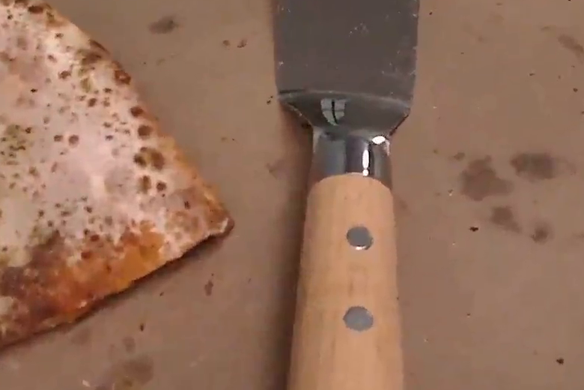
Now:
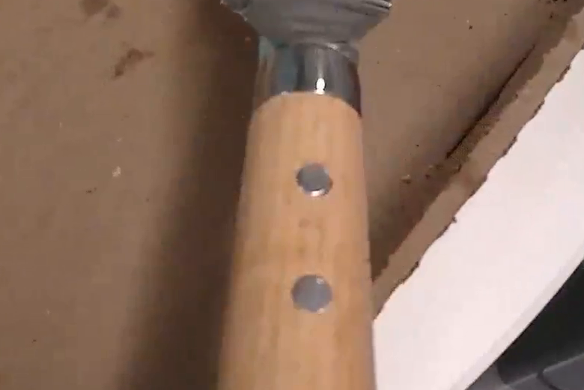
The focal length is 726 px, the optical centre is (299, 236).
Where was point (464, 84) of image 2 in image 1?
out of view
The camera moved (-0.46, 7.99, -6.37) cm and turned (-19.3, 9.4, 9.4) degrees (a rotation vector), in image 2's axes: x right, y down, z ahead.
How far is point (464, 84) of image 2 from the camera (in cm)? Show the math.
In image 1: out of view, so can't triangulate
Estimated depth: about 22.0 cm
